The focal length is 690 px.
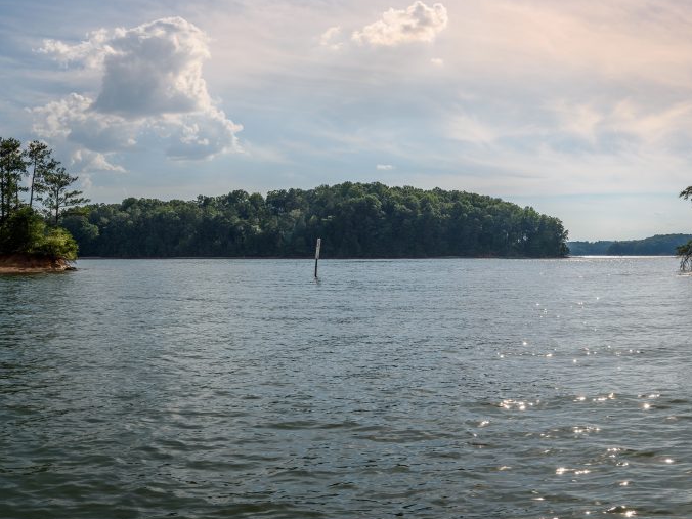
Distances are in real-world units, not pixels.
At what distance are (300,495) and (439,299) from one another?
40.4 metres

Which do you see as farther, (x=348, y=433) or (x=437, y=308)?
(x=437, y=308)

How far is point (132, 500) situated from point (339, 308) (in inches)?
1286

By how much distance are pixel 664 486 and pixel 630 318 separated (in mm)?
27005

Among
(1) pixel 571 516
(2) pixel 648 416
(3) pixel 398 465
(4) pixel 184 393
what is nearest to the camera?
(1) pixel 571 516

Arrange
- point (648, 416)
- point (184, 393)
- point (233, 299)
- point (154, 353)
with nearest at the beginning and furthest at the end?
point (648, 416) → point (184, 393) → point (154, 353) → point (233, 299)

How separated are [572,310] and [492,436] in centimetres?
2906

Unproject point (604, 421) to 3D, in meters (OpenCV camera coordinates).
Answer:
(5.13, 3.21, 13.68)

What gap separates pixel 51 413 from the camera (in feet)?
47.8

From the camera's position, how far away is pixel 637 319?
34.4 meters

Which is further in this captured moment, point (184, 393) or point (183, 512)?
point (184, 393)

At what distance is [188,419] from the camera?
1399 centimetres

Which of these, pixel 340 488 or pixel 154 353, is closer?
pixel 340 488

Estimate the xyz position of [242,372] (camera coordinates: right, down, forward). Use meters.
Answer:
(-2.96, 3.20, 19.51)

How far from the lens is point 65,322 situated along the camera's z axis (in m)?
32.7

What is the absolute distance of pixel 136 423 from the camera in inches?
539

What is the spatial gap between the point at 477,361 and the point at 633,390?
5.35m

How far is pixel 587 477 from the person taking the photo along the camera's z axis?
33.5 feet

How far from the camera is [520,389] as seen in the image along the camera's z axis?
1692 centimetres

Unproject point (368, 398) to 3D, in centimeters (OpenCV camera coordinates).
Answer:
(51, 323, 1594)

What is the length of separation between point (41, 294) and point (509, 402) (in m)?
46.9

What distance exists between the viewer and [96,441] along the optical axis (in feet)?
40.7

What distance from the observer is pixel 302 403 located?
50.5ft
